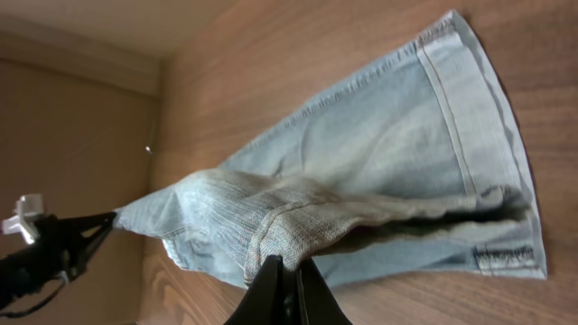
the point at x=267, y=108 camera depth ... 42.8 cm
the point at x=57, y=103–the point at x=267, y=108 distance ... 65.0 cm
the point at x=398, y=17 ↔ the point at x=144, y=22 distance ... 58.1 cm
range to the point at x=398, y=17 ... 27.6 cm
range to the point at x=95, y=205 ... 79.4 cm
